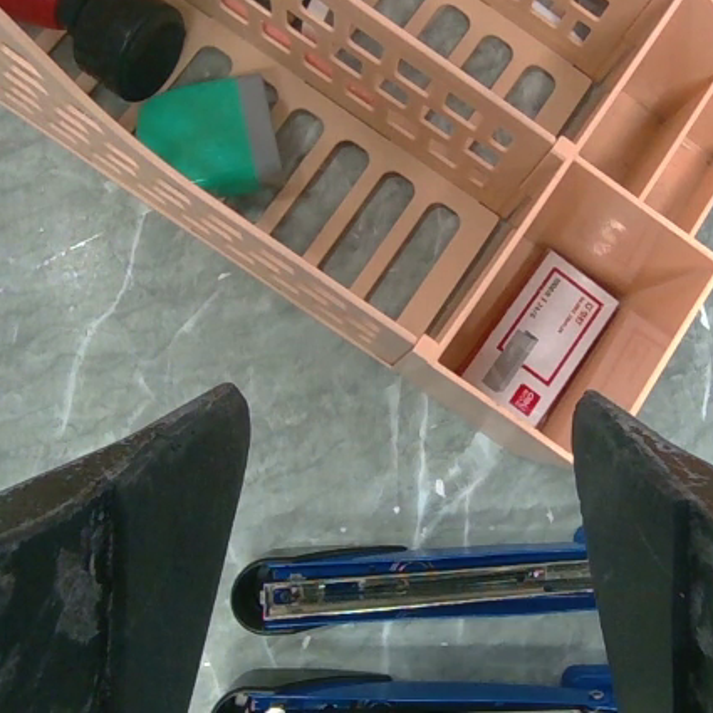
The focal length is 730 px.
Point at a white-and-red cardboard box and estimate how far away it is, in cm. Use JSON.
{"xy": [525, 361], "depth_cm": 29.7}
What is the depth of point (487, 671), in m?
0.296
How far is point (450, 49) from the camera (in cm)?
32.7
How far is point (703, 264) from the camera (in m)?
0.243
